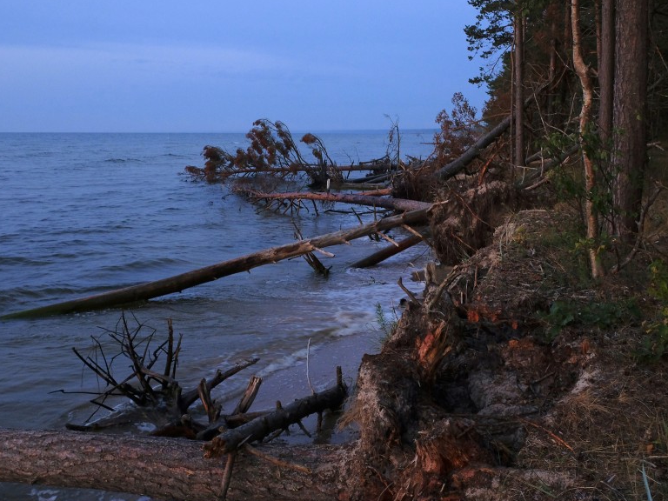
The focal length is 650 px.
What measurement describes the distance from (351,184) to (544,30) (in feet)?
25.5

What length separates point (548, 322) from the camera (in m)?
4.57

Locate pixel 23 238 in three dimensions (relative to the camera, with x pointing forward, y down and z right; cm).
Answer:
(1690, -31, -815)

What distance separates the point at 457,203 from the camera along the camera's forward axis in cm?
983

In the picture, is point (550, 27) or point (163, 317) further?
point (550, 27)

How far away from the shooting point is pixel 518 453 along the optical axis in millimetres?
3287

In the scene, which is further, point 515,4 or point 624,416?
point 515,4

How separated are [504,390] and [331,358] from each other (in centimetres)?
318

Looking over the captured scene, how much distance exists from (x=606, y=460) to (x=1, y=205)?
978 inches

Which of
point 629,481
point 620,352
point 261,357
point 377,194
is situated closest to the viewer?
point 629,481

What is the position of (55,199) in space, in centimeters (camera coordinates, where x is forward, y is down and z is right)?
(2628, -208, -1136)

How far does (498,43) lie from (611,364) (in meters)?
18.9

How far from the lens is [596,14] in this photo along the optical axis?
14.0 m

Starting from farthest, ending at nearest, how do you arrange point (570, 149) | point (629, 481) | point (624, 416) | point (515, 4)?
point (515, 4) > point (570, 149) > point (624, 416) > point (629, 481)

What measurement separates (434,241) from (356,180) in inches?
588

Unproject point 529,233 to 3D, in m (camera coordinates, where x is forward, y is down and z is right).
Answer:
(7.26, -0.19, 2.18)

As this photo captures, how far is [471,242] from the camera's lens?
9641 millimetres

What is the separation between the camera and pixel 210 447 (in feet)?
11.2

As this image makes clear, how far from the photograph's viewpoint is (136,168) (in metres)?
47.4

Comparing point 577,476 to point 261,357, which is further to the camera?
point 261,357

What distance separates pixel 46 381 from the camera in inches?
280

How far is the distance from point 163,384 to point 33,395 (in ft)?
6.83

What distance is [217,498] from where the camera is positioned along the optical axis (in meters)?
3.40
